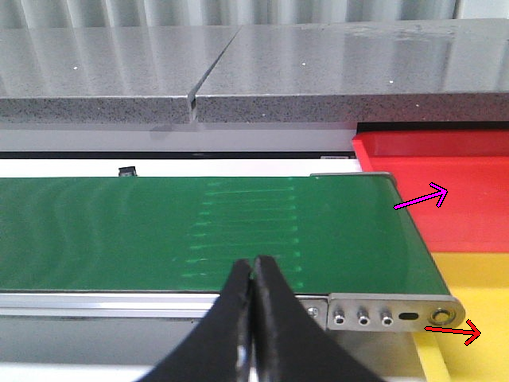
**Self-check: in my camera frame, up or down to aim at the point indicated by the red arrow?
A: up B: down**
B

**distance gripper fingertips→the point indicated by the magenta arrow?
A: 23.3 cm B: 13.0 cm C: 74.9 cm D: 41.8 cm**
D

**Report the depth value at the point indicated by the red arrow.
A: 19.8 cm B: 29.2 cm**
B

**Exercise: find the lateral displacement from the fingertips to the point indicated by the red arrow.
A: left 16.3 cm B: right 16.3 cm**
B

